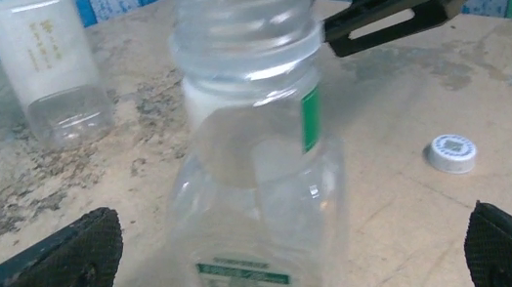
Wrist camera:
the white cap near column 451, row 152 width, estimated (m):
0.03
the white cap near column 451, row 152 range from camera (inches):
10
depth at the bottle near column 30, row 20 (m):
0.26
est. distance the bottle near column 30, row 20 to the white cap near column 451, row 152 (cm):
31
